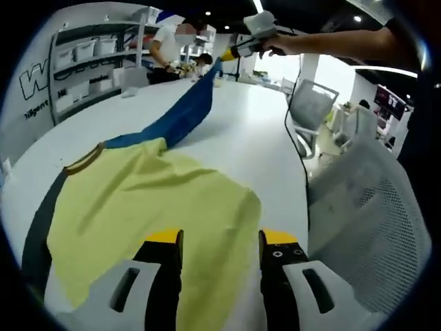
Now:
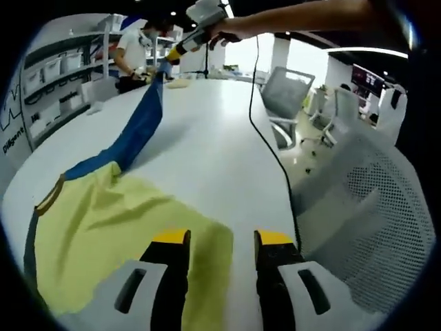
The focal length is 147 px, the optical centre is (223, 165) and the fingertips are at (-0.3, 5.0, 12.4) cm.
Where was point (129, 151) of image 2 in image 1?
[172, 134]
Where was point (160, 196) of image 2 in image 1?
[207, 169]
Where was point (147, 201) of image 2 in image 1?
[195, 171]
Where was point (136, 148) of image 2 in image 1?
[180, 133]
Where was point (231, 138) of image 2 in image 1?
[262, 138]
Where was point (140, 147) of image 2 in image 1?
[186, 132]
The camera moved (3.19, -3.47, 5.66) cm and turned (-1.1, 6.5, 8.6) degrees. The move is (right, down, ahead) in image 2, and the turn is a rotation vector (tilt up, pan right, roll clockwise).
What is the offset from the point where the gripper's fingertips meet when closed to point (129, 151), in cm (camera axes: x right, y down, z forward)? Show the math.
Match in image 1: (172, 134)
Lens distortion: too large to triangulate
Estimated depth ≈ 24.6 cm
Right of the camera ≈ -18.6 cm
Down from the camera ≈ -2.8 cm
From the fingertips = (right, down, depth) - fingertips = (-18.6, -2.8, 24.6) - (-0.3, 5.0, 12.4) = (-18.3, -7.8, 12.2) cm
If I closed now, would that point be between the fingertips? no
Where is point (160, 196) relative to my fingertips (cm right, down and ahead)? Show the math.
Match in image 1: (207, 169)
Lens distortion: too large to triangulate
Estimated depth ≈ 18.3 cm
Right of the camera ≈ -8.6 cm
Down from the camera ≈ 4.3 cm
From the fingertips = (right, down, depth) - fingertips = (-8.6, 4.3, 18.3) - (-0.3, 5.0, 12.4) = (-8.3, -0.7, 5.9) cm
If I closed now, would that point be between the fingertips? no
